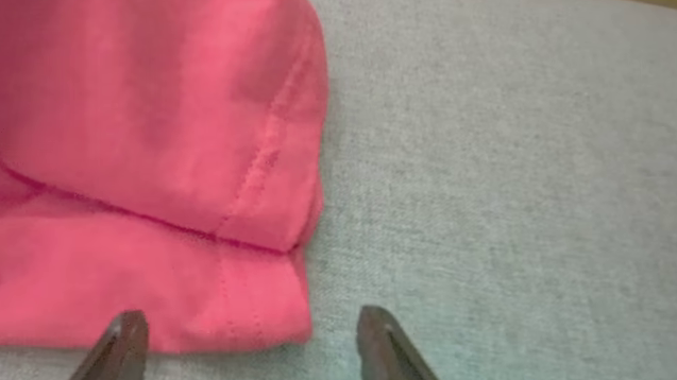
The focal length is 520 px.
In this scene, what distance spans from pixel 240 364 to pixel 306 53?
0.09 meters

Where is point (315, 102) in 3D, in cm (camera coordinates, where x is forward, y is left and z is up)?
(15.9, 0.7, 2.5)

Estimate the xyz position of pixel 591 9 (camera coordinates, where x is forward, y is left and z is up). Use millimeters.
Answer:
(253, -103, 73)

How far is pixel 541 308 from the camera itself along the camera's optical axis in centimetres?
14.3

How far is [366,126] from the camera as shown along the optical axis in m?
0.17

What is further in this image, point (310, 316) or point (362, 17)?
point (362, 17)

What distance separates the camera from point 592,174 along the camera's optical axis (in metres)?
0.18

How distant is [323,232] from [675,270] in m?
0.10

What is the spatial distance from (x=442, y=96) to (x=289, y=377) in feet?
0.38

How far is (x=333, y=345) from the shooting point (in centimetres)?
12.2

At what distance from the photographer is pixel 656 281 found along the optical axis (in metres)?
0.16

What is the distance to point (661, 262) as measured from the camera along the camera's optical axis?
0.534ft

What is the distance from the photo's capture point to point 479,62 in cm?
21.1

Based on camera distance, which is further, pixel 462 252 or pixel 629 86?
pixel 629 86

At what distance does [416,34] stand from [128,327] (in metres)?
0.16

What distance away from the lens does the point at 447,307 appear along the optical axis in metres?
0.14

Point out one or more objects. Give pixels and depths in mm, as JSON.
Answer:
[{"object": "cushion", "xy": [520, 176], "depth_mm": 173}]

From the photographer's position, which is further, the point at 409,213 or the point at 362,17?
the point at 362,17
